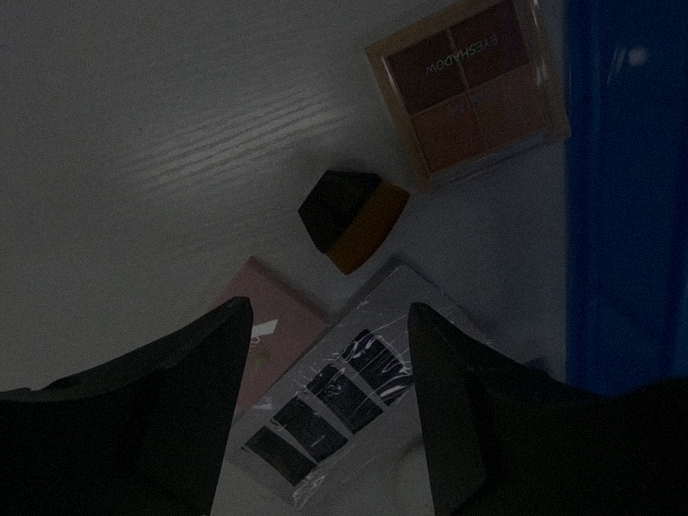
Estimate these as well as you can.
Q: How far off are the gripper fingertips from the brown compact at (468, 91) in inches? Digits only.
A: 4.3
